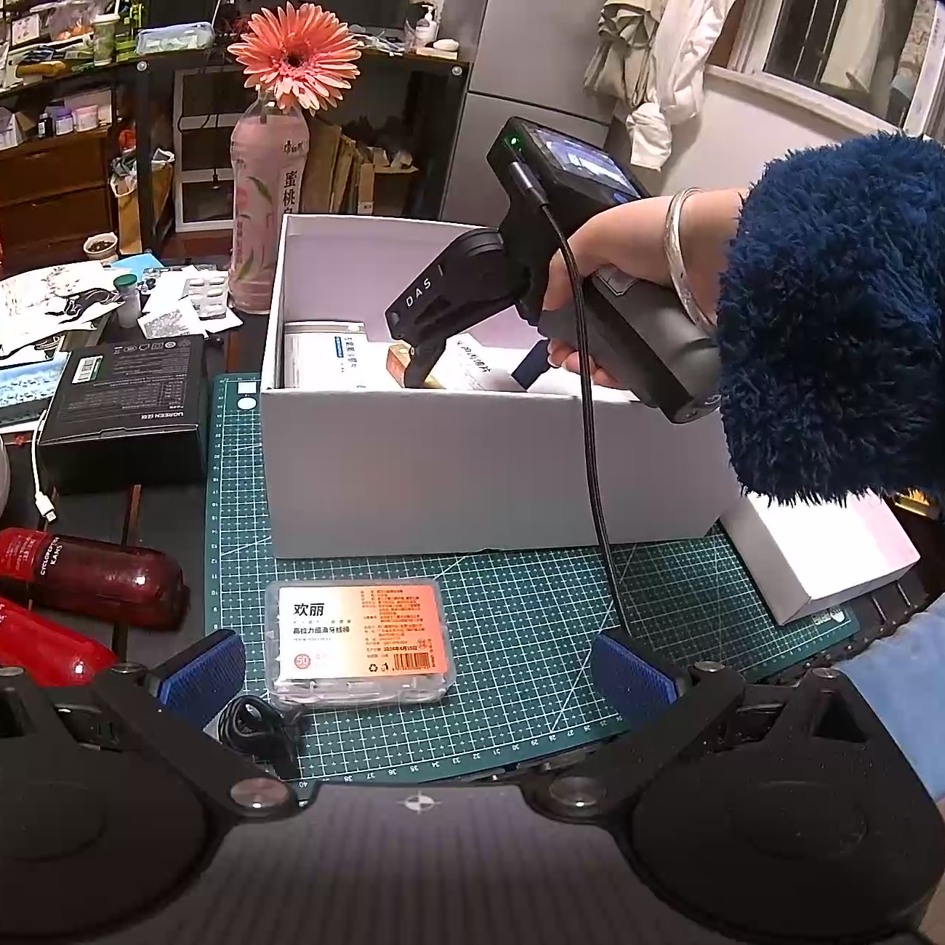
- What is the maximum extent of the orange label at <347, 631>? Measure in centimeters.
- 7.2 centimeters
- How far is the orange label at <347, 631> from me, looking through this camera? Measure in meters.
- 0.230 meters
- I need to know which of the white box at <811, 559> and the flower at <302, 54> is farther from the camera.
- the white box
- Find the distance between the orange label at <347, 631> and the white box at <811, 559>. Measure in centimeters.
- 36.7 centimeters
